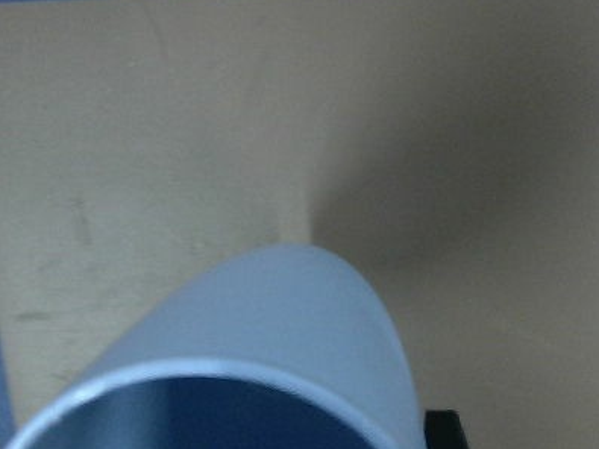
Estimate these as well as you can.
Query: Which is at less depth: point 266,105 or point 332,299?
Result: point 332,299
Query: Which is at less depth: point 65,276 or point 326,23?
Result: point 326,23
Query: Which is at less depth: point 370,155 or point 375,422?
Result: point 375,422
Query: Compute the depth of point 326,94 in camera coordinates. Answer in inches. Round it.
Result: 9 in
